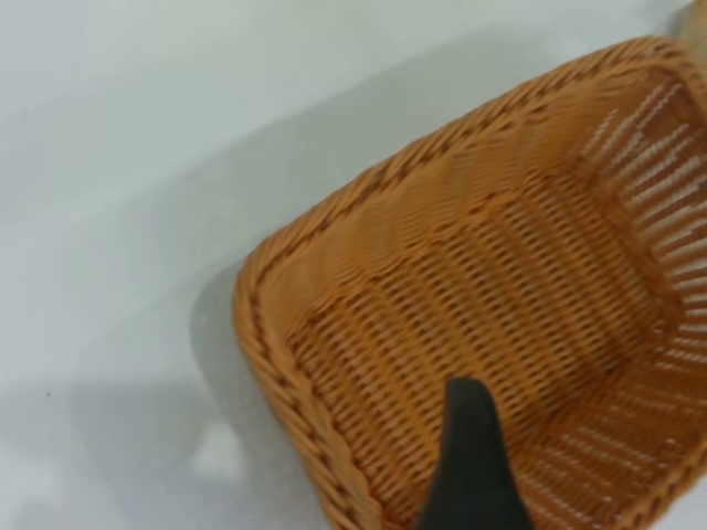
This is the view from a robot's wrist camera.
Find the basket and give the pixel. 497,287
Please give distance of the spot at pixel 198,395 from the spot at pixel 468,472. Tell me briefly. My estimate is 0.274 metres.
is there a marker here No
